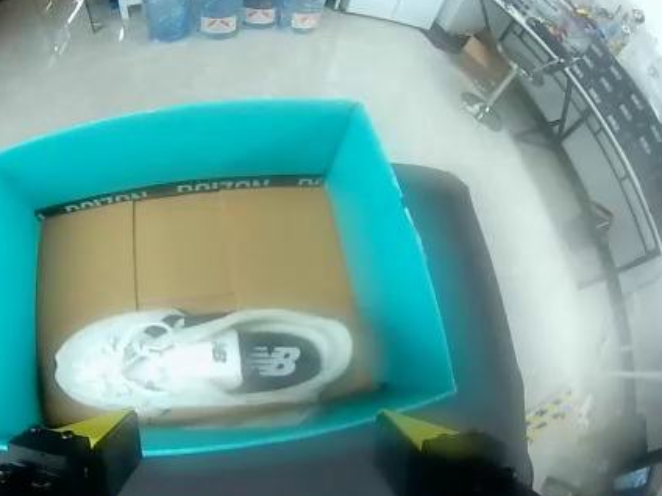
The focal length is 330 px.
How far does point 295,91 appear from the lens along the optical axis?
5.326 feet

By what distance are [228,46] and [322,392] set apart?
202.9 cm

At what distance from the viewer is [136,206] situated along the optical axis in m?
0.360

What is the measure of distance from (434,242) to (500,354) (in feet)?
0.645

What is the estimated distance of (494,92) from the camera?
1949 millimetres

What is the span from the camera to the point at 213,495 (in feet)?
0.862

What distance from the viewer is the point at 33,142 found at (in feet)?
0.674

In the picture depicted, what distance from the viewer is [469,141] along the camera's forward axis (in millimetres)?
1877

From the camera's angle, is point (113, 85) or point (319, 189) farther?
point (113, 85)

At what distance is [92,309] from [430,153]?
5.657 feet

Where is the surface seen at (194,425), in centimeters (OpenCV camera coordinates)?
(-13.4, 17.9, 27.7)

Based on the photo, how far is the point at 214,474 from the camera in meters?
0.273

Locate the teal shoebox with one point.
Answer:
(397, 261)

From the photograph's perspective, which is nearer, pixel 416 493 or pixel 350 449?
pixel 416 493

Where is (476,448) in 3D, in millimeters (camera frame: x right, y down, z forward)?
(40, 48, 67)

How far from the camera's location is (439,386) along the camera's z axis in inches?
9.99

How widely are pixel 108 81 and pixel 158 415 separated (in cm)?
189.5

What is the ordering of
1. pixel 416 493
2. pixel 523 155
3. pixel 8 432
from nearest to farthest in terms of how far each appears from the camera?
pixel 416 493, pixel 8 432, pixel 523 155
